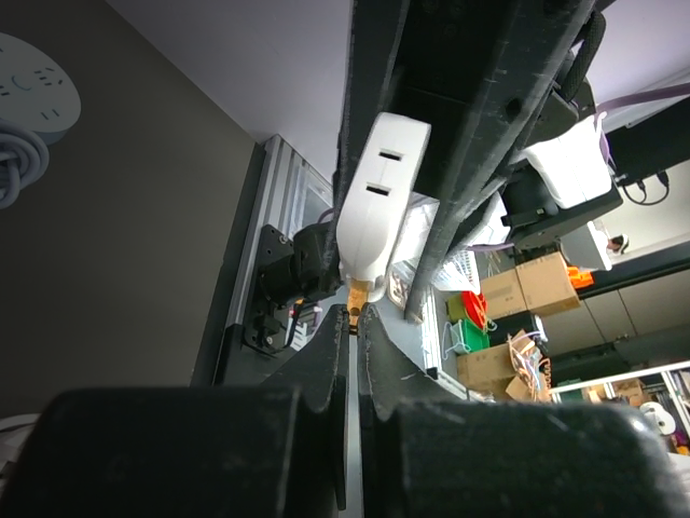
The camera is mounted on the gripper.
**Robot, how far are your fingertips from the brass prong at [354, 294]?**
19 millimetres

